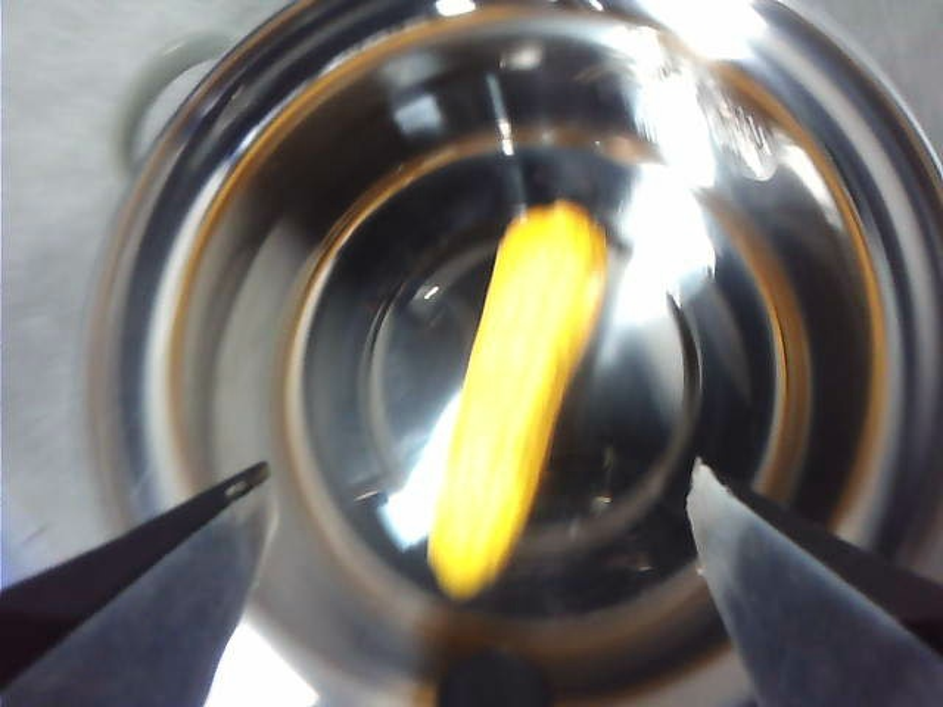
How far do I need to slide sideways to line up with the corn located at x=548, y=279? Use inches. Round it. 1 inch right.
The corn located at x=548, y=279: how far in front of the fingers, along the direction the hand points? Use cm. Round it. About 10 centimeters.
